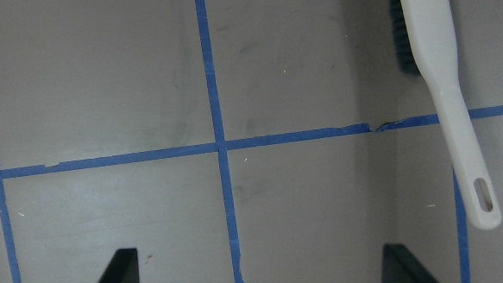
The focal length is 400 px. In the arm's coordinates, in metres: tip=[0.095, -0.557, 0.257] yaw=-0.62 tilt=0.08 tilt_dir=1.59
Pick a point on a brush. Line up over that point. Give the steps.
Brush: pixel (425, 40)
Where the gripper would land: (253, 158)
Gap right in the image ~ 0.152 m
Gap up in the image ~ 0.111 m
Image right, in the arm's axes = (cos(yaw), sin(yaw)) = (cos(-0.62), sin(-0.62)) = (0.814, -0.581)
Image up, in the arm's axes = (-sin(yaw), cos(yaw)) = (0.581, 0.814)
Move = gap right * image right + gap up * image up = 0.152 * (0.814, -0.581) + 0.111 * (0.581, 0.814) = (0.188, 0.002) m
New position = tip + move = (0.095, -0.557) + (0.188, 0.002) = (0.283, -0.555) m
Length of the move = sqrt(0.188**2 + 0.002**2) = 0.188 m
Lined up before the move (within 0.02 m)? 0.188 >= 0.02, so no
